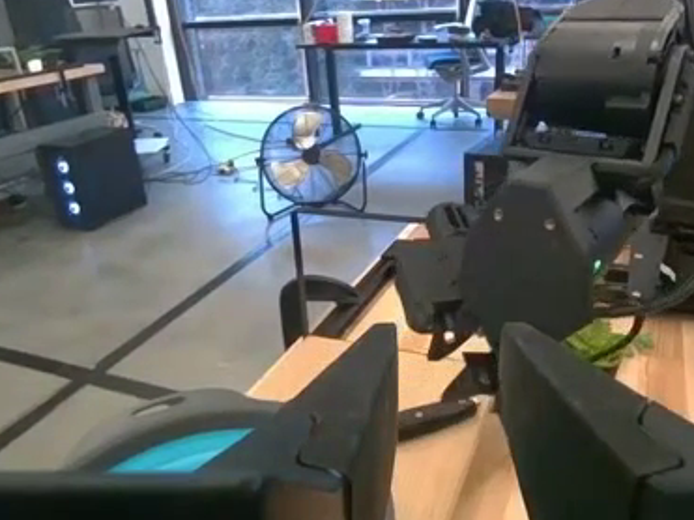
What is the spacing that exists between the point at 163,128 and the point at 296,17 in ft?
4.526

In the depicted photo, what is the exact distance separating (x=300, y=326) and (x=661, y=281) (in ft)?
1.412

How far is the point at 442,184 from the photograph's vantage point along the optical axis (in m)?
3.510

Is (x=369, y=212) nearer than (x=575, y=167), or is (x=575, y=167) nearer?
(x=575, y=167)

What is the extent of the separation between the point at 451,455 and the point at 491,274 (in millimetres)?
221

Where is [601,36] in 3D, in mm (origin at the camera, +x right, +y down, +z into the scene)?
(124, -109, 282)

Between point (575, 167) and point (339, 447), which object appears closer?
point (339, 447)

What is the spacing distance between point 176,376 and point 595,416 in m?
2.157

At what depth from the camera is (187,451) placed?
38.6cm

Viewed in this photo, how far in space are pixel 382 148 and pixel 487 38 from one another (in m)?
1.100

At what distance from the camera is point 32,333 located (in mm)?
2479

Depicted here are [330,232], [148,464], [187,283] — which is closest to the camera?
[148,464]

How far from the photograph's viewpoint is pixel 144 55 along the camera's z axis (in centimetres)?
483.8

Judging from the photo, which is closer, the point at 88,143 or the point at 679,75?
the point at 679,75

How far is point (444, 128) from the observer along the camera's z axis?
4.484 m

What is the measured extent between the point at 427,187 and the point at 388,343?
3.435 m

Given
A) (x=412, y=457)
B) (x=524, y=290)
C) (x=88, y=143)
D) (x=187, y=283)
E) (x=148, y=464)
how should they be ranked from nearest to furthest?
1. (x=524, y=290)
2. (x=148, y=464)
3. (x=412, y=457)
4. (x=187, y=283)
5. (x=88, y=143)

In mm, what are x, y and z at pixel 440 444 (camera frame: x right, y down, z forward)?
(71, 138, 454)

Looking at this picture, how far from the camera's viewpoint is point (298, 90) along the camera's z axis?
5043 mm

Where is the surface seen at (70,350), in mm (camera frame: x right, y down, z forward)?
(-1012, 332, 2334)

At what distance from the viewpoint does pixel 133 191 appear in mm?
3674

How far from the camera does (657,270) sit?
0.689m

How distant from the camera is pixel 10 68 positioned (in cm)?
335.4
